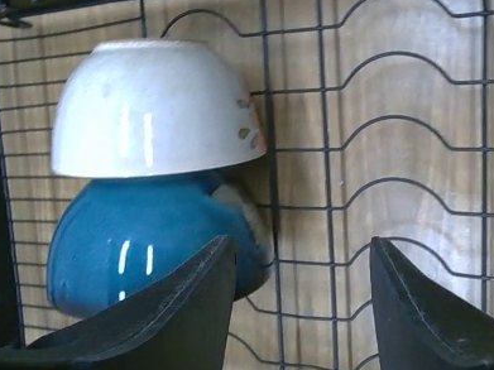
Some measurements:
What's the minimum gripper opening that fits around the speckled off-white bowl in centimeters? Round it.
10
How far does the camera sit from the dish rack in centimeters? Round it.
29
